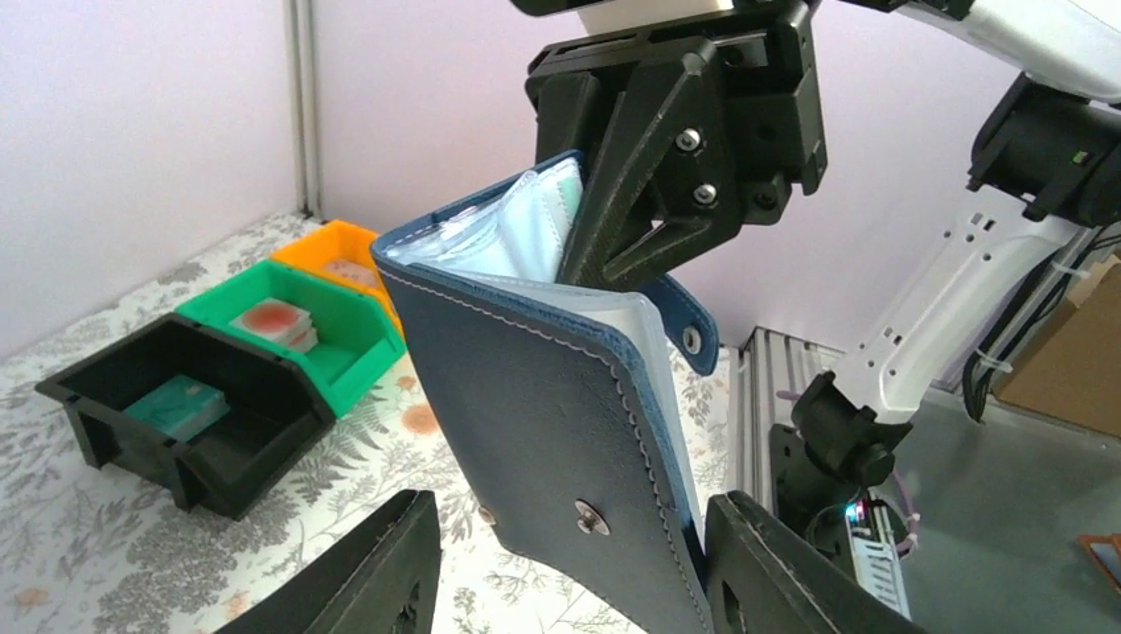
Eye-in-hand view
- To pick up the black bin @ column 150, row 357, how wide is it across? Answer in m.
- approx. 0.132 m
- What is the length of the black bin @ column 150, row 357 at its widest or tallest, whichever is longer? Answer in m.
- approx. 0.187 m
- Compute the depth of the black bin @ column 150, row 357 in camera coordinates. Answer in m.
- approx. 0.510 m
- Which has the larger depth value, the card holder @ column 534, row 375 or the teal credit card @ column 180, row 408?
- the teal credit card
